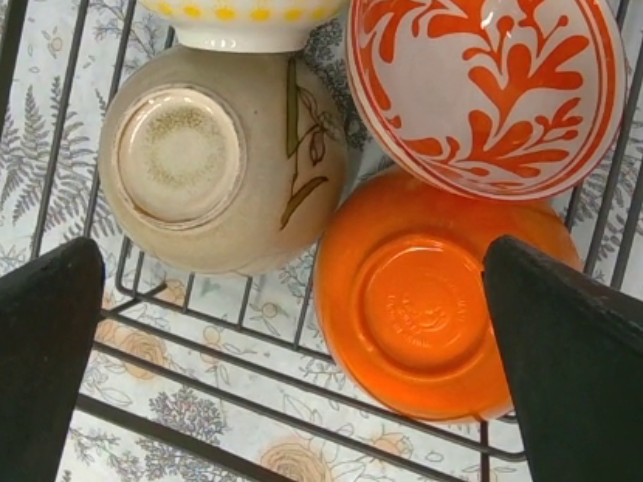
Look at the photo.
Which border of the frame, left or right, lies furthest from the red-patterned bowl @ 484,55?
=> left
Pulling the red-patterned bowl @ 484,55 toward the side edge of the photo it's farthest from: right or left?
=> left
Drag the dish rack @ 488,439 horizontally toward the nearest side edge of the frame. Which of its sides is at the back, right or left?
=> left
